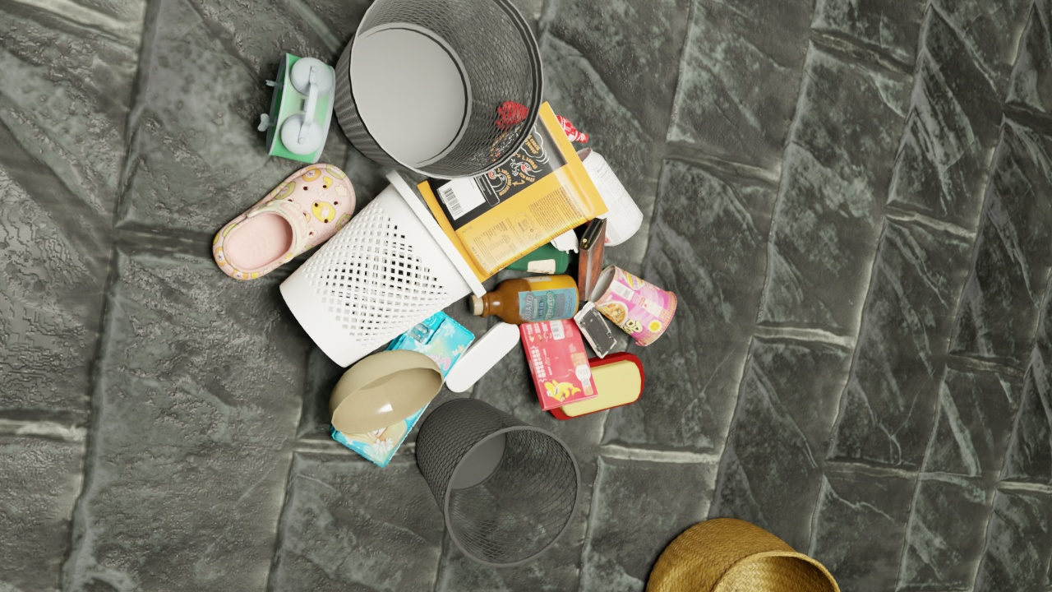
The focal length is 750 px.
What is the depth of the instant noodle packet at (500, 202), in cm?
101.0
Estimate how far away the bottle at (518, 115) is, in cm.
108.6
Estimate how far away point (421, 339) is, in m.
1.04
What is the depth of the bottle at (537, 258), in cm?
110.4
